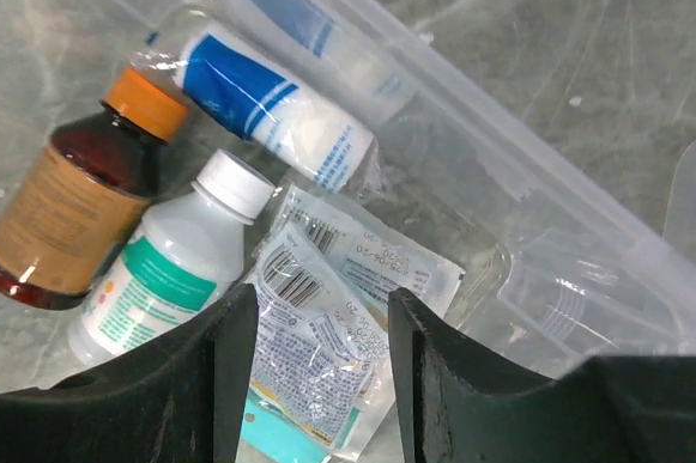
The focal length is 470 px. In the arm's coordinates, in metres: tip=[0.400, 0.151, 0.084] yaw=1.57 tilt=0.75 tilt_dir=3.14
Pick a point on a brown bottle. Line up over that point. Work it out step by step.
Brown bottle: pixel (88, 188)
Going straight down, the gripper lands at: (332, 266)
Gap right in the image ≈ -0.092 m
Gap up in the image ≈ 0.031 m
Image right, in the arm's axes = (cos(yaw), sin(yaw)) = (cos(1.57), sin(1.57)) = (0.001, 1.000)
Image up, in the arm's axes = (-sin(yaw), cos(yaw)) = (-1.000, 0.001)
Move = gap right * image right + gap up * image up = -0.092 * (0.001, 1.000) + 0.031 * (-1.000, 0.001) = (-0.031, -0.092) m
Target = tip + move = (0.400, 0.151) + (-0.031, -0.092) = (0.369, 0.059) m
Length of the move = sqrt((-0.031)^2 + (-0.092)^2) = 0.097 m
Lined up before the move (within 0.02 m)? 0.097 >= 0.02, so no
